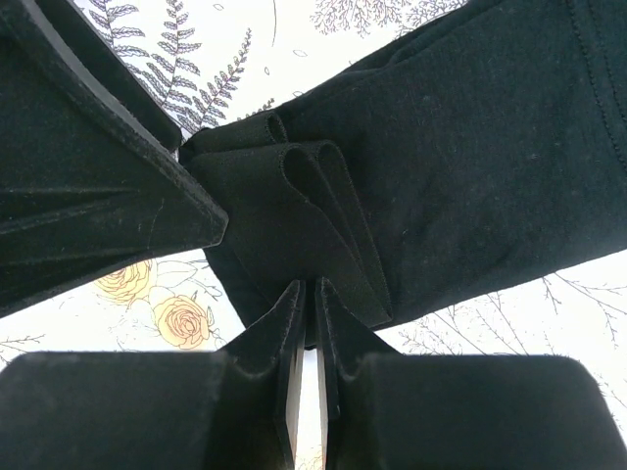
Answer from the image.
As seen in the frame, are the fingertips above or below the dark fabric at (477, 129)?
The fingertips appear below the dark fabric at (477, 129) in the frame.
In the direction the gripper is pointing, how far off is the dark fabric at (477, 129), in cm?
In the pointing direction, the distance still to close between the jaws and the dark fabric at (477, 129) is 3.7 cm.
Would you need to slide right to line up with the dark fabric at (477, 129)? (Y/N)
Y
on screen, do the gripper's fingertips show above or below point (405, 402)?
In the camera image, the gripper's fingertips are above point (405, 402).
